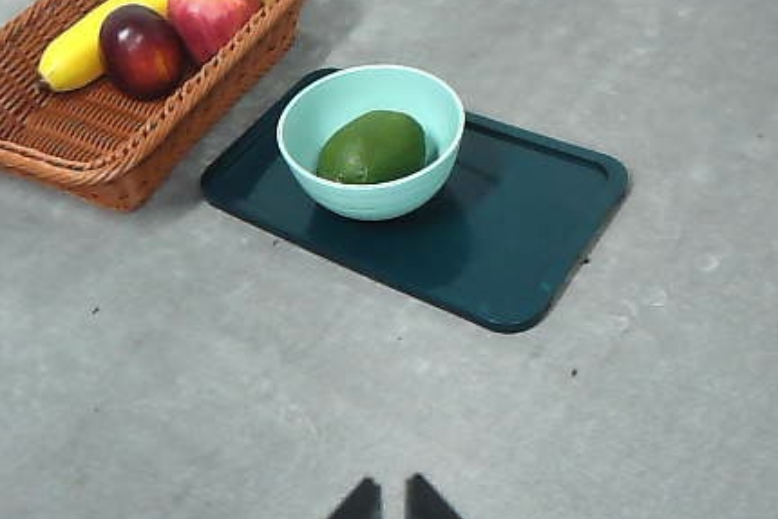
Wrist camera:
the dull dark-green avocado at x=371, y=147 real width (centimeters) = 7
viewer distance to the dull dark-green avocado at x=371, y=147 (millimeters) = 516
